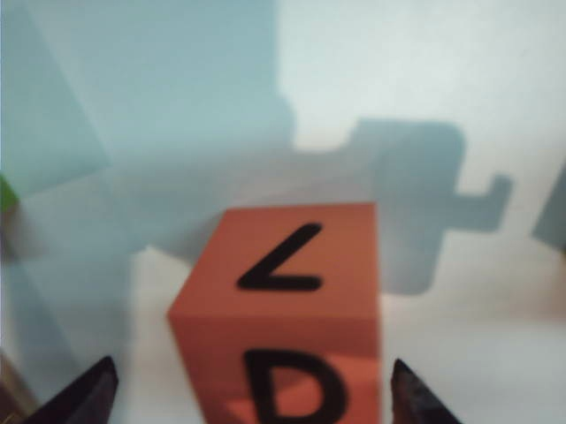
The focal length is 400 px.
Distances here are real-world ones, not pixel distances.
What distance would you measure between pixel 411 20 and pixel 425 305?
0.10 m

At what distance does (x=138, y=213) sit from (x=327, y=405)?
3.58 inches

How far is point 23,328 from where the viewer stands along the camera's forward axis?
0.19m

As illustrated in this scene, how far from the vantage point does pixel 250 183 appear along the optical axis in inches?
5.20

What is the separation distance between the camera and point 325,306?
91mm

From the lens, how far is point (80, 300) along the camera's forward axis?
171mm

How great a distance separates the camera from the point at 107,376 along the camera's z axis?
91mm

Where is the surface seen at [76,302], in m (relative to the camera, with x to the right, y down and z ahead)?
(-0.091, 0.038, 0.172)

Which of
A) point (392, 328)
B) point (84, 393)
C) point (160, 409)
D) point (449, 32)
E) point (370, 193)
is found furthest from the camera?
point (160, 409)

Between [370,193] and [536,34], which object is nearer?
[536,34]

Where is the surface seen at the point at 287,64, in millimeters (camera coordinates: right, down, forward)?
(-1, -41, 112)

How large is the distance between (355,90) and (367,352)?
0.07 metres

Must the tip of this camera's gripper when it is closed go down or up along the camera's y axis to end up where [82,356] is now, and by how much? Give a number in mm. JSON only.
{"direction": "down", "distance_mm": 30}

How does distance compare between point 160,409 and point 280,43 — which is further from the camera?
point 160,409

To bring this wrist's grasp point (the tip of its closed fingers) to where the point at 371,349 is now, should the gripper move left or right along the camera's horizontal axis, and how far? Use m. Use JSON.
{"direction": "right", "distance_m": 0.028}

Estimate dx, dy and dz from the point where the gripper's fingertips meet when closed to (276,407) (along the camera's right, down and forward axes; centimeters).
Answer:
(0.6, 1.3, 1.1)

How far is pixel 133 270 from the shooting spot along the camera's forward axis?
159 millimetres

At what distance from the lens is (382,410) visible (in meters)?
0.18

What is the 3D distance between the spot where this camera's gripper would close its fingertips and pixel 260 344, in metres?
0.007

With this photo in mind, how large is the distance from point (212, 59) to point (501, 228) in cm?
10.2

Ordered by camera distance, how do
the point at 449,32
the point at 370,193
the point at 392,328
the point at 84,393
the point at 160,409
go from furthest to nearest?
the point at 160,409, the point at 392,328, the point at 370,193, the point at 449,32, the point at 84,393

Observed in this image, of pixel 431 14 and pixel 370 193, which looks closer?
pixel 431 14

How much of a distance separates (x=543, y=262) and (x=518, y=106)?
0.06 m

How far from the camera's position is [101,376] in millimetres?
88

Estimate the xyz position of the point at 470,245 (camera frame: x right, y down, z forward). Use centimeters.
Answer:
(5.9, 1.0, 13.2)

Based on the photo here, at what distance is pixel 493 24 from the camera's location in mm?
100

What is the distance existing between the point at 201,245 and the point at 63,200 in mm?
52
